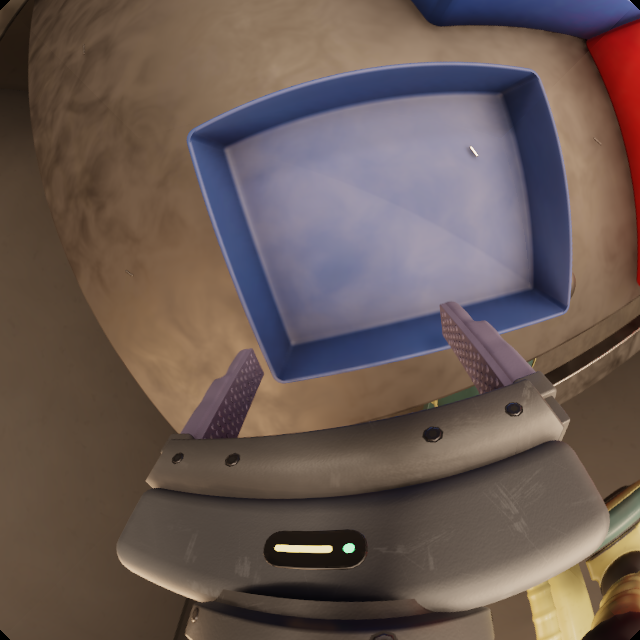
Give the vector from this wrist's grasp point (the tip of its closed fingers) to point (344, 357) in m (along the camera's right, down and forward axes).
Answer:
(0.004, 0.017, 0.059)

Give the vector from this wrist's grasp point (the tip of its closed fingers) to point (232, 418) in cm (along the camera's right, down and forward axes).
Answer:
(-5.7, 3.4, -3.4)

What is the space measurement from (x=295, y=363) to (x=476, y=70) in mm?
270

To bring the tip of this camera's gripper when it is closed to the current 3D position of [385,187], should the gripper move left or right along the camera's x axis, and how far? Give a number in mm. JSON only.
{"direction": "right", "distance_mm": 37}

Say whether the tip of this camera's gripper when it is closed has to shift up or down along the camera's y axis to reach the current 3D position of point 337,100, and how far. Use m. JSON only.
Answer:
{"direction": "up", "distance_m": 0.172}

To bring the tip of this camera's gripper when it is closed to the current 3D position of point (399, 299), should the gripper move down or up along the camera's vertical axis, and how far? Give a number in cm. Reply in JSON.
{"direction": "up", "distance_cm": 3.1}

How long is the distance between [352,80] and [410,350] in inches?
7.56

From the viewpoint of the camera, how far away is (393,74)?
115mm

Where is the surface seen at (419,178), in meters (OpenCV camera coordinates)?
(0.079, -0.113, 0.184)

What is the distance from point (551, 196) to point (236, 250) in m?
0.252

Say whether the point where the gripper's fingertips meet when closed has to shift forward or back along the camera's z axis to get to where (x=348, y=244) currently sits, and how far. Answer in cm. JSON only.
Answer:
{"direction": "forward", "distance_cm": 6.1}

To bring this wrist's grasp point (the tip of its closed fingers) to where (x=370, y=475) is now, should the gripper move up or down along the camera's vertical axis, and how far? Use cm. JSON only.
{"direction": "down", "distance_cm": 1.9}

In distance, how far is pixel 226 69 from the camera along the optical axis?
0.153 metres

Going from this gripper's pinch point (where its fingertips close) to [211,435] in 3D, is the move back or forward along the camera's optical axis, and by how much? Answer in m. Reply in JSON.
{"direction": "back", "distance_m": 0.054}

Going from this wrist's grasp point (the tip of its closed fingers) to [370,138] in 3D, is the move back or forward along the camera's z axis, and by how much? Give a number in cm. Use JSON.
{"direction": "forward", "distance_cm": 2.3}

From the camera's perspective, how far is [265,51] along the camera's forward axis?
0.475 ft

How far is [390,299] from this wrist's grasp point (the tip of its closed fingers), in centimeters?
9.5

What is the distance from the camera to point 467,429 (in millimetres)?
50

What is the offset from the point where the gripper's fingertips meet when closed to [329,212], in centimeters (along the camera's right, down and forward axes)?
(-0.8, -9.8, 5.1)

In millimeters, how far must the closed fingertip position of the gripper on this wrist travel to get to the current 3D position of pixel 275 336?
87
